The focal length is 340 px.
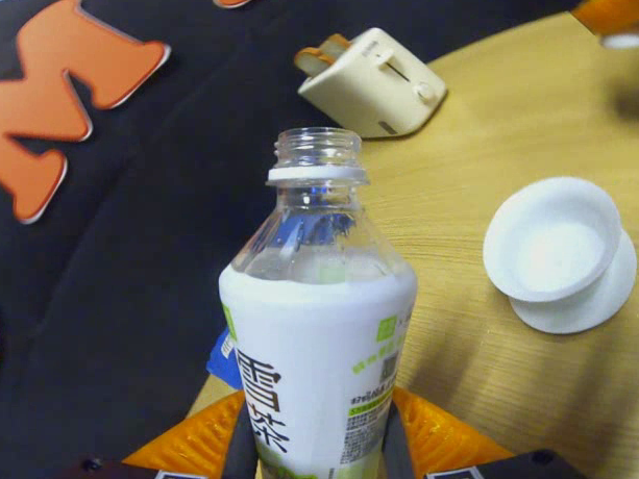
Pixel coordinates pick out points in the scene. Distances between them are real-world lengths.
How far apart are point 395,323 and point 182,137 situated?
45.7 centimetres

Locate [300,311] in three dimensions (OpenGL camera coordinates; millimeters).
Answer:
(-4, -19, -74)

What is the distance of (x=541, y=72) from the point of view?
1.012ft

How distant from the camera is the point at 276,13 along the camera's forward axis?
407 mm

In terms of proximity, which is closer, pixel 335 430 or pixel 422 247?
pixel 335 430

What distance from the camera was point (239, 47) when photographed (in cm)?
41.5

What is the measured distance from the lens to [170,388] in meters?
0.450

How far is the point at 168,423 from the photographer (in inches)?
17.56

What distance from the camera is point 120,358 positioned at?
16.16 inches

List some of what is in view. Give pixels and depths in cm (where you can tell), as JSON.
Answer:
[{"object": "open teacup", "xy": [554, 238]}, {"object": "uncapped bottle", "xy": [317, 337], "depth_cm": 7.6}]

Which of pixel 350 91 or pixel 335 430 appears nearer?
pixel 335 430

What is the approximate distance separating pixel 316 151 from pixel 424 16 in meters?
0.628

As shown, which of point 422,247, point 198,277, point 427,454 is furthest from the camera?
point 198,277

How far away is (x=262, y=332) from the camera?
0.079m

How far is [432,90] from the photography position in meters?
0.420

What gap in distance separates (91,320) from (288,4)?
0.629 meters

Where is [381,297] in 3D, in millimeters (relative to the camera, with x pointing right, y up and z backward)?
(15, -16, -78)

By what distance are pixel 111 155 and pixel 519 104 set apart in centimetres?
53.4
